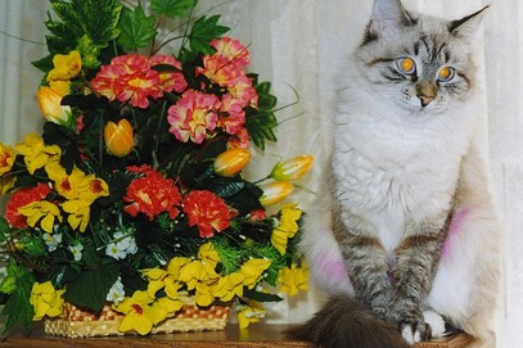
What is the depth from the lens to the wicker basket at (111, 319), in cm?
130.4
